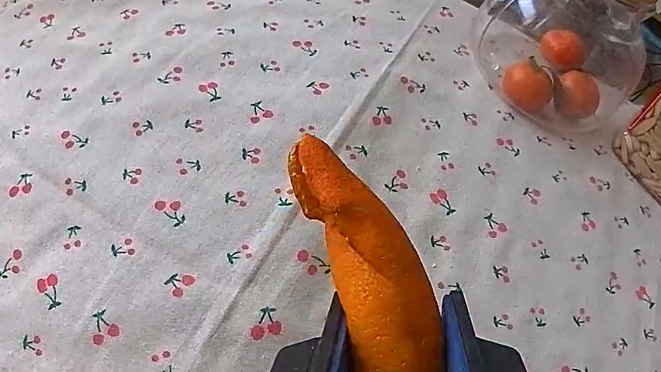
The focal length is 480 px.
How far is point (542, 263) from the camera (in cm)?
28.1
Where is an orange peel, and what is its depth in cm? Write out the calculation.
Pixel: (384, 288)
Opposite edges: (344, 314), (431, 288)
Apparent span = √((431 − 344)² + (314 − 288)²) = 91 px
Real span ≈ 2.1 cm
Distance = focal length × real span ÷ apparent span = 480 × 2.1 ÷ 91 = 11.1 cm
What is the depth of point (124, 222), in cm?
21.0
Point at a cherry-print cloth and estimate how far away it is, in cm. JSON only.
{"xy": [51, 232], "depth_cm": 19.3}
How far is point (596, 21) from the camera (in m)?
0.298
